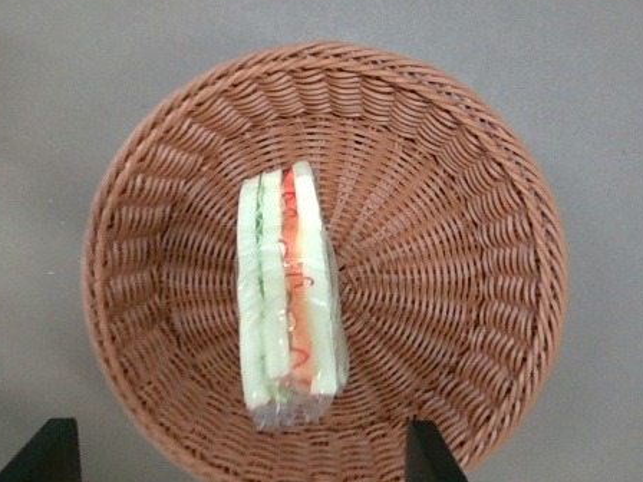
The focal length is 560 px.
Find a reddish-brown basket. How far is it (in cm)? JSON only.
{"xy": [442, 220], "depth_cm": 36.2}
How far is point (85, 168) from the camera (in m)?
0.39
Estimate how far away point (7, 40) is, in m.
0.38
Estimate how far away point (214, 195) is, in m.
0.38
